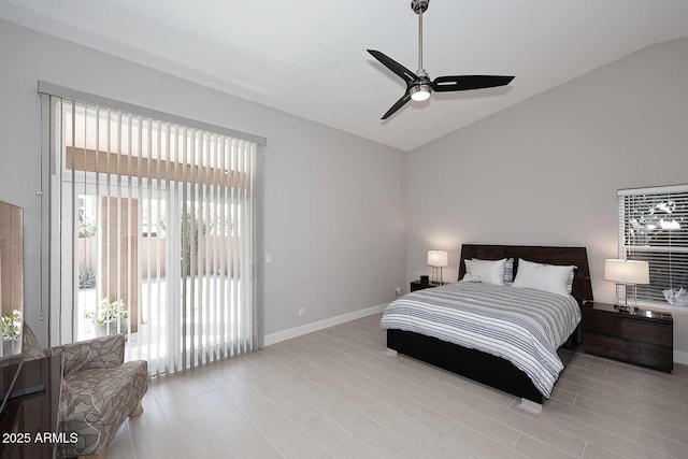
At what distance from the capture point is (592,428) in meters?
2.25

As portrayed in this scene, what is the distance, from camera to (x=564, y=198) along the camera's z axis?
4262 millimetres

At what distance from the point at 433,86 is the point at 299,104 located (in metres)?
2.16

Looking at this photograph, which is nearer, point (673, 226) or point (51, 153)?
point (51, 153)

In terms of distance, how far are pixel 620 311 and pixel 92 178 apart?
571cm

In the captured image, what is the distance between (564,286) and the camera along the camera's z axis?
384cm

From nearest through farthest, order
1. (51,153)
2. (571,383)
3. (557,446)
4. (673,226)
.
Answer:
(557,446) → (51,153) → (571,383) → (673,226)

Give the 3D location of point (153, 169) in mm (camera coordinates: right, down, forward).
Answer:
(-1891, -597, 2943)

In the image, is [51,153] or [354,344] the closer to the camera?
[51,153]

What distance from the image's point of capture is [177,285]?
3105mm

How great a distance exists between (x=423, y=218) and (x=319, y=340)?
3100 mm

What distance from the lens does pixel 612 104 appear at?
3.90 m

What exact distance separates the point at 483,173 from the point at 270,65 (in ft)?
12.4

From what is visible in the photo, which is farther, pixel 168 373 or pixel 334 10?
pixel 168 373

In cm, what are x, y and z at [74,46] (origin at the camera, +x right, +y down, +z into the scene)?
(-236, -160, 260)

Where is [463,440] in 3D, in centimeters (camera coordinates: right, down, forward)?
(86, 151, 213)

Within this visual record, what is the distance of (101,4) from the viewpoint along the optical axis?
7.43ft

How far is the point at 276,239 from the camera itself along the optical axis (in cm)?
398

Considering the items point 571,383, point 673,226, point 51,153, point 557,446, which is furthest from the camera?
point 673,226

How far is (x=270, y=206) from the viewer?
12.8 ft

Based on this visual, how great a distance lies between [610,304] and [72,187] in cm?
605

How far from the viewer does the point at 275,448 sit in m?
2.04

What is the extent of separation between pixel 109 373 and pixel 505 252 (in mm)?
5031
